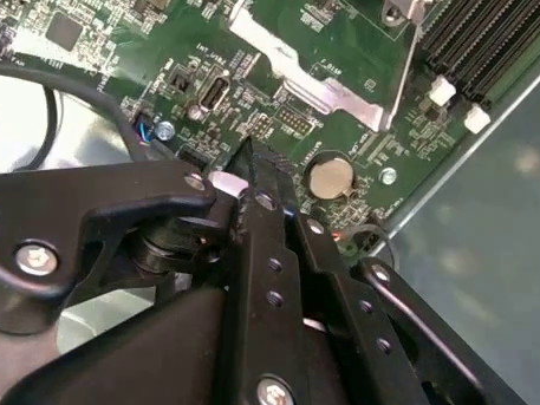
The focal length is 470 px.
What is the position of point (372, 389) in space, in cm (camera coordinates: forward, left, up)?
(7.9, -1.7, -3.1)

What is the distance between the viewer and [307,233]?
13.2cm

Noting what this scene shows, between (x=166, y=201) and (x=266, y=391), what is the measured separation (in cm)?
5.2

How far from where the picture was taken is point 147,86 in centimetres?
18.3

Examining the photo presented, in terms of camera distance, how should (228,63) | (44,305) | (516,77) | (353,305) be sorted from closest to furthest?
(44,305) < (353,305) < (228,63) < (516,77)

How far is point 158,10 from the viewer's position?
6.70 inches

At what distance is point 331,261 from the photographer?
0.394 feet

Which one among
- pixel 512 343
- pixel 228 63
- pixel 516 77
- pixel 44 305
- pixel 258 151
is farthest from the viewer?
pixel 512 343

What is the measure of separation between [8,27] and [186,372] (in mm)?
156

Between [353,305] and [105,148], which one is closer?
[353,305]

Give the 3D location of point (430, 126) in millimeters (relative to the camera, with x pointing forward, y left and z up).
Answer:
(211, -70, 33)

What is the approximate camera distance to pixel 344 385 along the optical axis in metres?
0.086

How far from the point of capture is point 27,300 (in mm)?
65

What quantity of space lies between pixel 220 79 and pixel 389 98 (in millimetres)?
74

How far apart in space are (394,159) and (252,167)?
9.0 centimetres

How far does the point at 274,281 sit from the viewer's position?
9.2 cm

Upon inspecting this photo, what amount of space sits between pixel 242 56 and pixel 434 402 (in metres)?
0.136

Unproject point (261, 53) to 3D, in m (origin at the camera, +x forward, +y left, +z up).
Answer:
(0.184, 0.003, 0.059)

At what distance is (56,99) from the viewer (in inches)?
7.41

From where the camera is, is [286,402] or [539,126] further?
[539,126]

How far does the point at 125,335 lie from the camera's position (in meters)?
0.071

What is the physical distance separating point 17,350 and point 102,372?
0.049 feet
